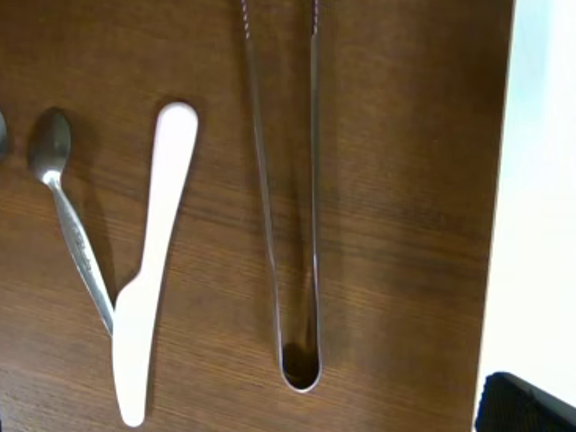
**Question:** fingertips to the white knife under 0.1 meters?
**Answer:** no

